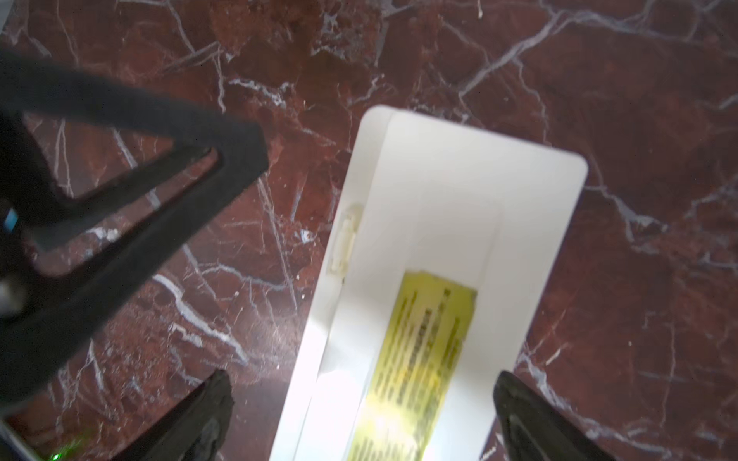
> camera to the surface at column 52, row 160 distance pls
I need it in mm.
245
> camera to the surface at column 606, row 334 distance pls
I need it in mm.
188
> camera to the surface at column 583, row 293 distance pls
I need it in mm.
189
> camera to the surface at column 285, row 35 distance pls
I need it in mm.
212
